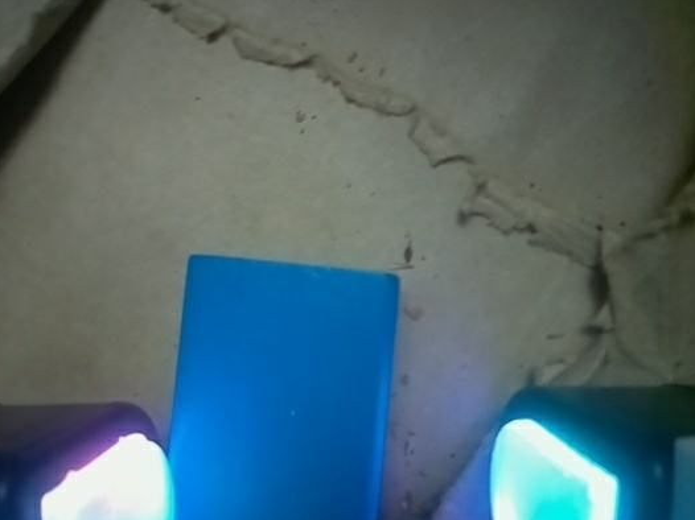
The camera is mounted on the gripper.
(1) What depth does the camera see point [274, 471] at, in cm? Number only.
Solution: 6.1
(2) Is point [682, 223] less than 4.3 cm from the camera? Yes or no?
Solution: no
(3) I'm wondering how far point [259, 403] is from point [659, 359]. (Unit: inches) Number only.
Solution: 2.4
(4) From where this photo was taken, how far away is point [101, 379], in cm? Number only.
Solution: 6.9
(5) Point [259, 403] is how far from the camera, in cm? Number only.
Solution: 6.2
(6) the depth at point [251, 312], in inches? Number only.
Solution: 2.5
